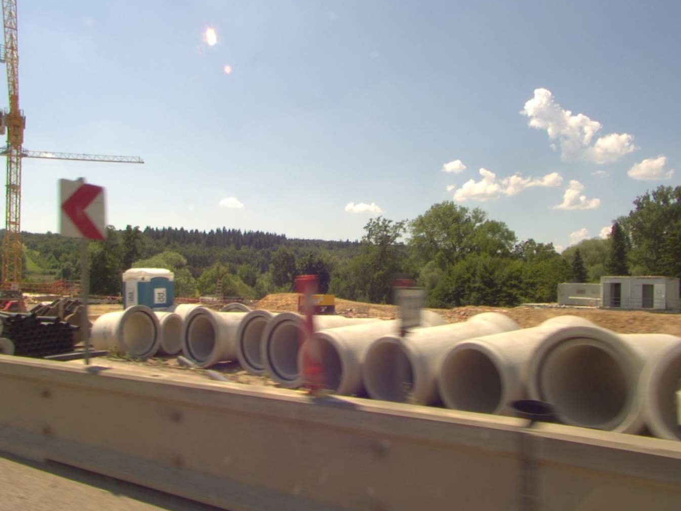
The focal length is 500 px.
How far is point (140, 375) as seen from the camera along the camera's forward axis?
7.60 m

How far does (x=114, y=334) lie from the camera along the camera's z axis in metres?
11.5

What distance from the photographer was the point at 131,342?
41.3 feet

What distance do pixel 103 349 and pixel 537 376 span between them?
1011 centimetres

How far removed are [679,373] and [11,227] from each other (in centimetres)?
8695

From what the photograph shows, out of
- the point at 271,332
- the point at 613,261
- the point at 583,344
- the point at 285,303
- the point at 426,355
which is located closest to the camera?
the point at 583,344

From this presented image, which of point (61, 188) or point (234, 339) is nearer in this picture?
point (61, 188)

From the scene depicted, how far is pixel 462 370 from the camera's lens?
7206 mm

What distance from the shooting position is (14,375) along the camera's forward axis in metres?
4.13

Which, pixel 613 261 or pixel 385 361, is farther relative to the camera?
pixel 613 261

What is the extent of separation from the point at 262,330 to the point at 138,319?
12.7 feet

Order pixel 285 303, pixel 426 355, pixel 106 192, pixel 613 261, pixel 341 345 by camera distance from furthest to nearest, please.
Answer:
1. pixel 613 261
2. pixel 285 303
3. pixel 341 345
4. pixel 426 355
5. pixel 106 192

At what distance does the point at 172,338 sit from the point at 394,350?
26.4 feet

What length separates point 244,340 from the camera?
1036cm

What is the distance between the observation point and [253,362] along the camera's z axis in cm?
1026

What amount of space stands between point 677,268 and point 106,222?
84477 millimetres

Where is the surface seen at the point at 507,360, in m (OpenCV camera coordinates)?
(2.08, 1.28, 6.36)

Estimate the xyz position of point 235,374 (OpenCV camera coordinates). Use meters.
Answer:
(-2.22, 2.40, 10.16)

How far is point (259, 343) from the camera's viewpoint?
1076cm

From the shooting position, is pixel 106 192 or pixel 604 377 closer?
pixel 106 192

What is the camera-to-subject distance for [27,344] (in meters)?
8.91

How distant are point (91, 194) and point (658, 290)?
50137mm

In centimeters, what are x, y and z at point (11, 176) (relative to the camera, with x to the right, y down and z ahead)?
(-5156, -1196, 7437)
